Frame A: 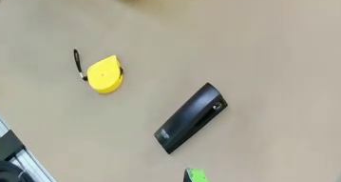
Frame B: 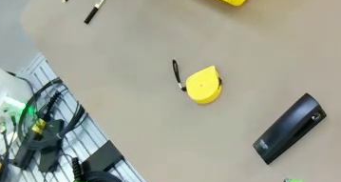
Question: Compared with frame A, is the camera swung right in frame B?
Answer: No.

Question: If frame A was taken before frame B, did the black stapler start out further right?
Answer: No.

